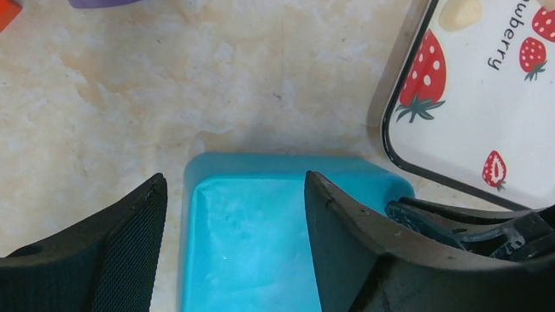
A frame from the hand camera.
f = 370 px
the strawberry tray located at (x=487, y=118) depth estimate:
37.2cm
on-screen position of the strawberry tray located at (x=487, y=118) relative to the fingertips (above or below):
above
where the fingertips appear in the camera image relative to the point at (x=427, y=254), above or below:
above
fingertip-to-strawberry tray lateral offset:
right by 25.5cm
